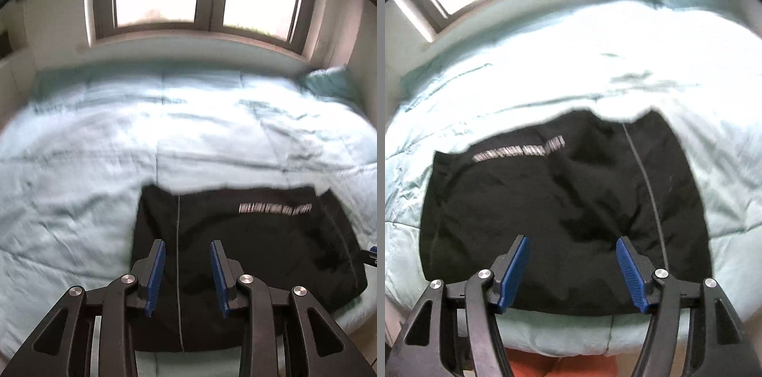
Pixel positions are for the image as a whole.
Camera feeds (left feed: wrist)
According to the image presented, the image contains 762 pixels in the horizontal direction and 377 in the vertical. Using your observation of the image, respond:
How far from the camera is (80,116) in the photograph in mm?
554

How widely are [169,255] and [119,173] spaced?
0.828ft

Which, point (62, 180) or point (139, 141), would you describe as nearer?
point (62, 180)

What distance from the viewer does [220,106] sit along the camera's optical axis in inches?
24.64

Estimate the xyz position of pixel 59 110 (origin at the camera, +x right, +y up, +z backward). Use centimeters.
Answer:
(-57.2, 35.7, -58.7)

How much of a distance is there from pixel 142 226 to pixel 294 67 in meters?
1.102

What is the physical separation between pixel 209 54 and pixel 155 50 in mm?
266

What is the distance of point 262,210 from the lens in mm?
314

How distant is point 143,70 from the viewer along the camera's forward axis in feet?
2.307

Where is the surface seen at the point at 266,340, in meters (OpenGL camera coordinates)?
(0.026, -0.049, -0.038)

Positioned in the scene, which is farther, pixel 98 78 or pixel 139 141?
pixel 98 78

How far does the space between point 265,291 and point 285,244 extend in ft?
0.920

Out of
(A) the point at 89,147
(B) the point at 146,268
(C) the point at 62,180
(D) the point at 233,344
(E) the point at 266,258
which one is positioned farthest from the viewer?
(A) the point at 89,147

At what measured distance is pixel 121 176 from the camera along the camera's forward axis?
0.423 metres

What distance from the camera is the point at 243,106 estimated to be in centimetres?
64.2

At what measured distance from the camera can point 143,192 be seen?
340 mm

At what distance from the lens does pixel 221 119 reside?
58.3cm

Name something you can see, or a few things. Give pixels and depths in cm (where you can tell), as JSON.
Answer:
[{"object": "window", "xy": [192, 17]}, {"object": "pale blue quilted bedspread", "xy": [76, 179], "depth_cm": 40.5}]
